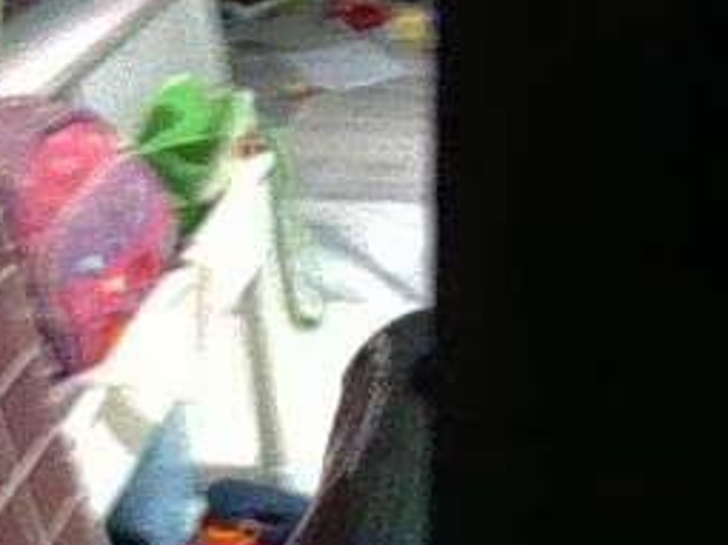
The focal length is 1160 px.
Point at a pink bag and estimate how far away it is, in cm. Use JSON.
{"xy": [95, 215], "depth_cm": 82.5}
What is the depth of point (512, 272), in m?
0.051
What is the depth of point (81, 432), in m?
0.764
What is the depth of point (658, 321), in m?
0.051
